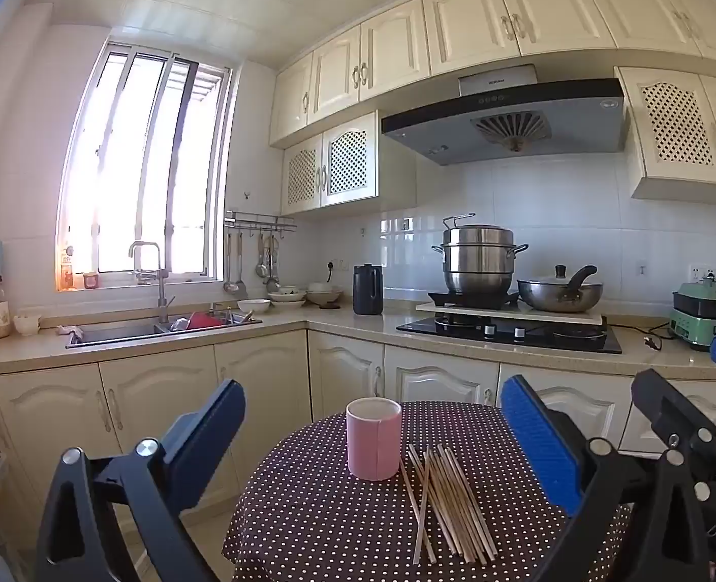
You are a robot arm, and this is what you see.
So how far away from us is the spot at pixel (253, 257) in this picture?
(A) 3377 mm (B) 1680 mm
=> B
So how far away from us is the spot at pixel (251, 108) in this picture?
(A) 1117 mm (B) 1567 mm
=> B
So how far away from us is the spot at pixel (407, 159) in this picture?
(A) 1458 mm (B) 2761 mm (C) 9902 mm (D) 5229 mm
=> A
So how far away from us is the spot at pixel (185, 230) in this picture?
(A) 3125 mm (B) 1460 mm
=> B
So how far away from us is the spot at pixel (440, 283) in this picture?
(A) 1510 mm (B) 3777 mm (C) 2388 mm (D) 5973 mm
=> A
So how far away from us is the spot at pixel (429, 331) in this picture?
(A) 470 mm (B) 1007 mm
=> B
